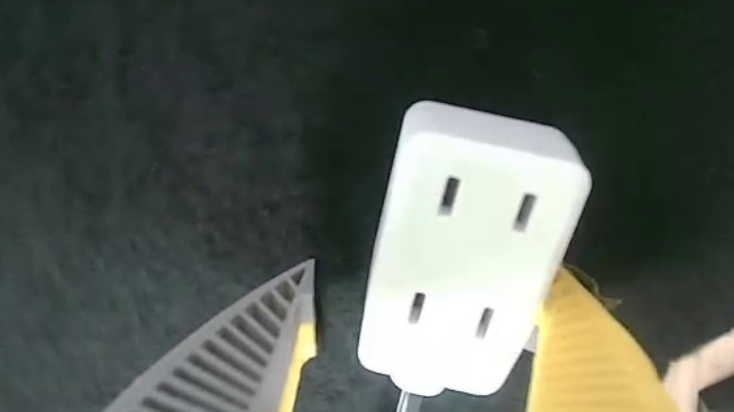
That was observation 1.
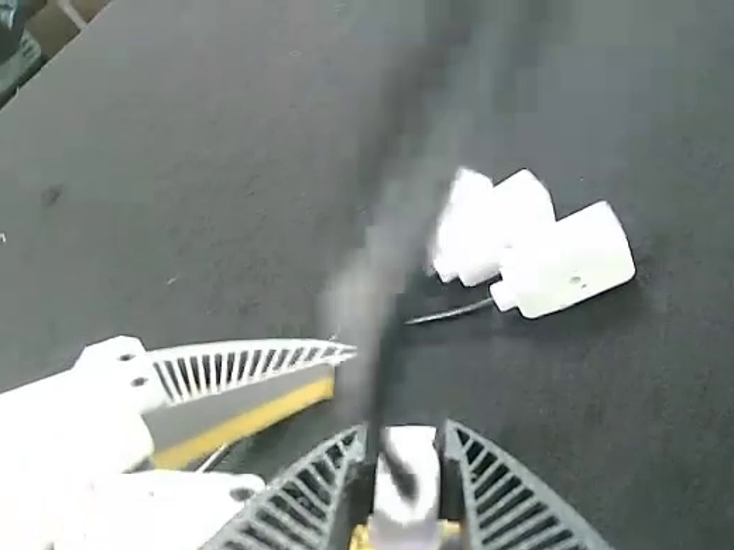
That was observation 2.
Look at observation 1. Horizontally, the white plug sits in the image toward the right.
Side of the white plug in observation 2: right.
